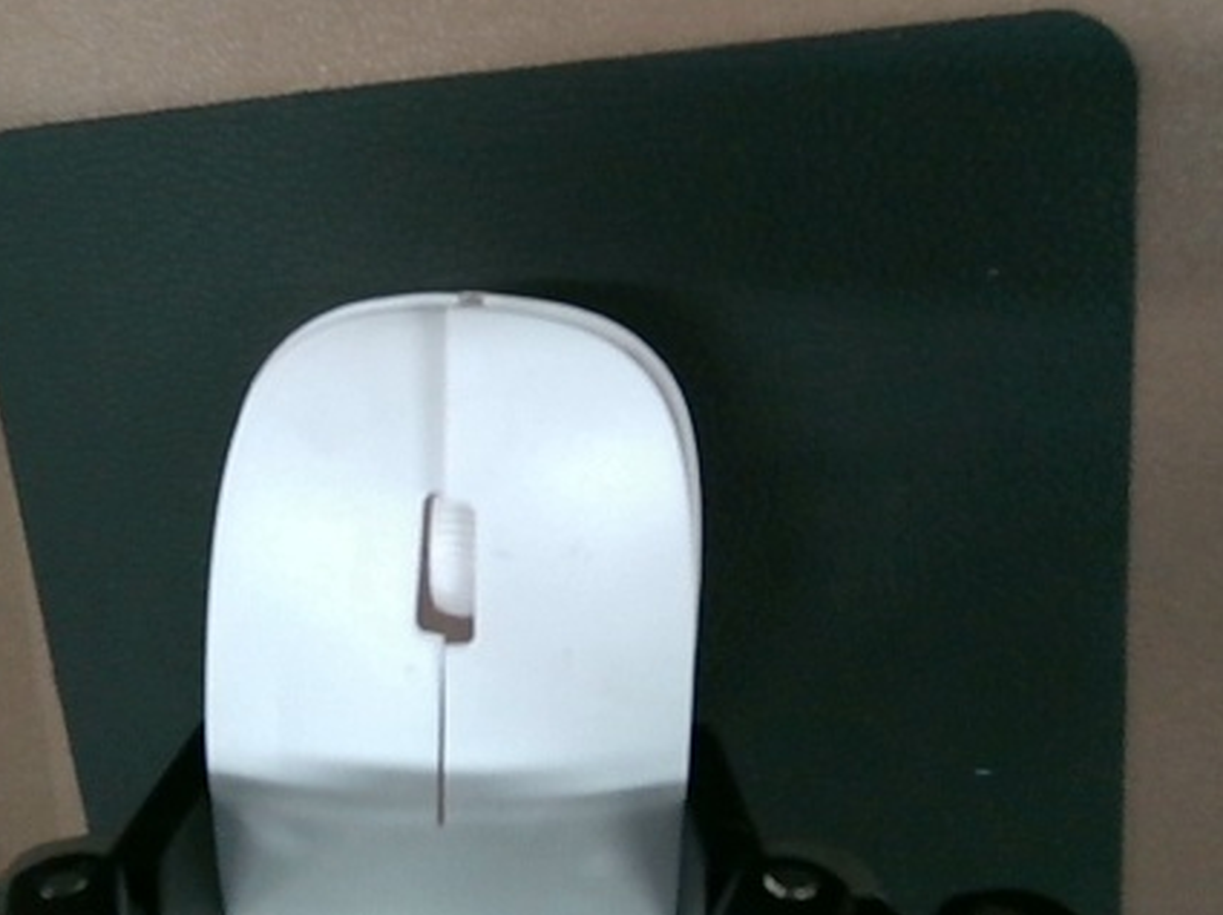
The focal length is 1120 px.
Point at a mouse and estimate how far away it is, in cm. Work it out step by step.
Position in the image: (456, 671)
Edges: (205, 683), (692, 683)
Span in pixels = 692 − 205 = 487 px
Real span ≈ 5.4 cm
Distance from the camera = focal length × real span ÷ span in pixels = 1120 × 5.4 ÷ 487 = 12.4 cm
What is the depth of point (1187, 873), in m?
0.167
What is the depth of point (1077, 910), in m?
0.169
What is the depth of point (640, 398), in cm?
11.9
